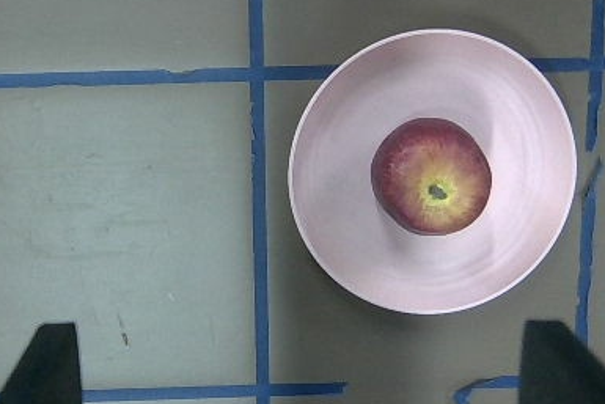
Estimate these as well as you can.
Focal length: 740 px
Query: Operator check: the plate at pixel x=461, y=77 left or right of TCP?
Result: right
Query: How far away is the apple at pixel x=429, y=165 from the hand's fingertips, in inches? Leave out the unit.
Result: 12.3
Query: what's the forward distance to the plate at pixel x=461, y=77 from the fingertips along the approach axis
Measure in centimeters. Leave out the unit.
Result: 36.2
